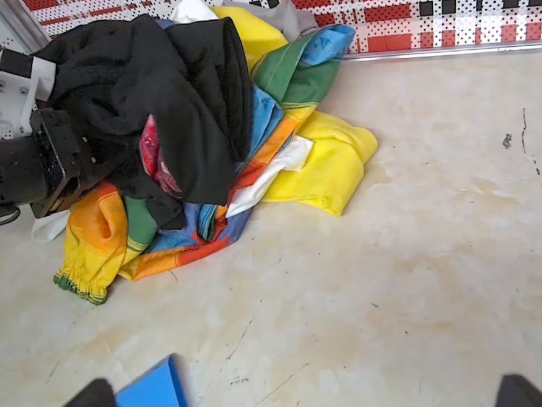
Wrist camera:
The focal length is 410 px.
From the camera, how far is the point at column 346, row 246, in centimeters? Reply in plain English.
From the viewpoint of this photo, the point at column 346, row 246 is 40 centimeters away.

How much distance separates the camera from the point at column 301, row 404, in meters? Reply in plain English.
The distance from the camera to the point at column 301, row 404 is 0.33 meters.

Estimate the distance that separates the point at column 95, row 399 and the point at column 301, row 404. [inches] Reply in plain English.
distance from the point at column 95, row 399 to the point at column 301, row 404 is roughly 10 inches

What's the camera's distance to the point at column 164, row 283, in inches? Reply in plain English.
From the viewpoint of this photo, the point at column 164, row 283 is 18 inches away.

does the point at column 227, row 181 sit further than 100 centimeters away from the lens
no

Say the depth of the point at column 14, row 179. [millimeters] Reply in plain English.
Looking through the camera, the point at column 14, row 179 is about 367 millimeters away.

